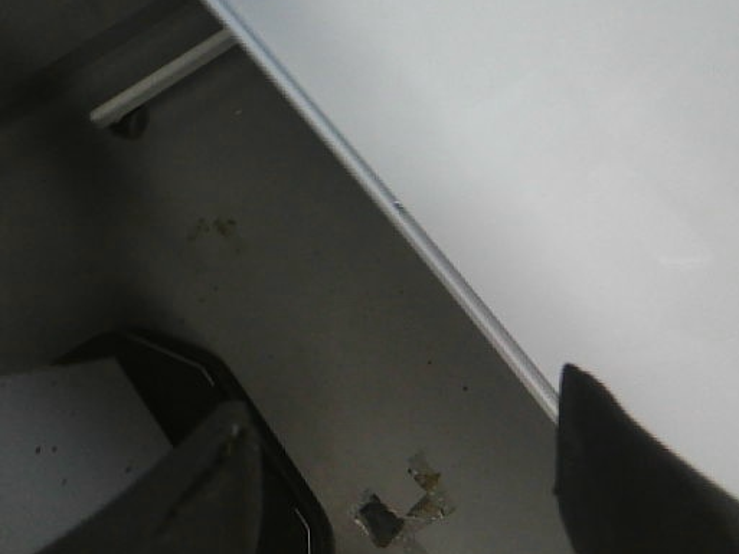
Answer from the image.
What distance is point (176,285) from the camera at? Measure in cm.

Estimated at 115.7 centimetres.

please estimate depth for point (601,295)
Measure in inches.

The depth is 15.2 inches.

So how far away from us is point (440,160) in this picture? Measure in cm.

Looks like 43.5 centimetres.

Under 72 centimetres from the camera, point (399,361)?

No

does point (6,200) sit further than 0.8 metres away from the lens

Yes

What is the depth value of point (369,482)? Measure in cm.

It's roughly 106.5 centimetres from the lens.

